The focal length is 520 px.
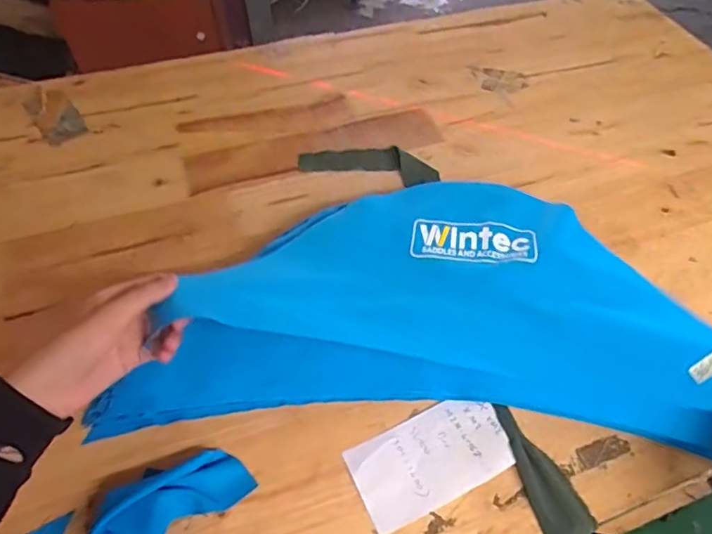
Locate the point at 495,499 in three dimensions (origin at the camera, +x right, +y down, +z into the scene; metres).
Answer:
(0.118, 0.197, 0.433)

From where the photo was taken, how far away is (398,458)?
0.455 m

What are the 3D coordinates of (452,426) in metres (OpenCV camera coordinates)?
(0.088, 0.145, 0.468)

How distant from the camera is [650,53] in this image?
0.850 m

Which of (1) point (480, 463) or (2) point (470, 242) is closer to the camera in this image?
(1) point (480, 463)

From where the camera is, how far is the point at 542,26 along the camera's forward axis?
0.893 metres

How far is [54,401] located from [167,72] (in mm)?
565

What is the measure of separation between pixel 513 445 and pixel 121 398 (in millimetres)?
342

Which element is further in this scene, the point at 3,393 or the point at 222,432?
the point at 222,432

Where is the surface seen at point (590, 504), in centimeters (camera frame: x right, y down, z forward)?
(19.9, 20.1, 42.9)

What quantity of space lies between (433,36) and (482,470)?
0.699 metres

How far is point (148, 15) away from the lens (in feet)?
5.228

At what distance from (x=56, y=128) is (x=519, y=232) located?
2.030ft

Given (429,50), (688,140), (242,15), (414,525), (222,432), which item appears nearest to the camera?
(414,525)

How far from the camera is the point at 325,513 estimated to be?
43.2cm

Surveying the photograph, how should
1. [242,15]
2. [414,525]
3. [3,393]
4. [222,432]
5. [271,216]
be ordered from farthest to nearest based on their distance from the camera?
[242,15]
[271,216]
[222,432]
[414,525]
[3,393]

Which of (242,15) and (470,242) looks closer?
(470,242)

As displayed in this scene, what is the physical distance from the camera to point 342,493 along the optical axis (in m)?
0.442

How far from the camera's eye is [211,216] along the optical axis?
0.635m

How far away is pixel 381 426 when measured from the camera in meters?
0.475

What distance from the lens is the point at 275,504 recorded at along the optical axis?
438 mm

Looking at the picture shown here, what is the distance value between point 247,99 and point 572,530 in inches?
26.24

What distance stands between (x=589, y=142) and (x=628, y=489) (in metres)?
0.469
